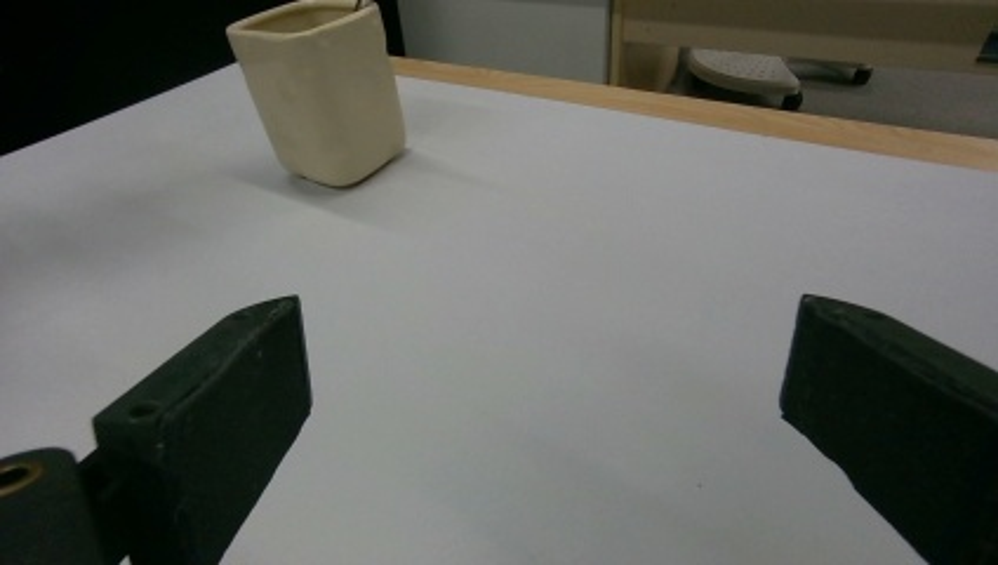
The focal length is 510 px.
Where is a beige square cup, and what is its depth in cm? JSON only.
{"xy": [309, 52], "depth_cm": 30.2}
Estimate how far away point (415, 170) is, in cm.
38.1
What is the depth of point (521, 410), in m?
0.216
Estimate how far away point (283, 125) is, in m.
0.346
